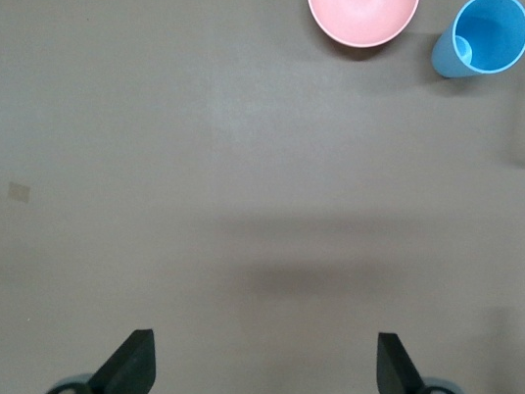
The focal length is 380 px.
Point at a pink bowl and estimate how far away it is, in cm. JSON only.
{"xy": [361, 4], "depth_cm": 48.4}
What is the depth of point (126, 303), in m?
0.563
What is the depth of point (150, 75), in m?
0.513
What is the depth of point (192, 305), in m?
0.562
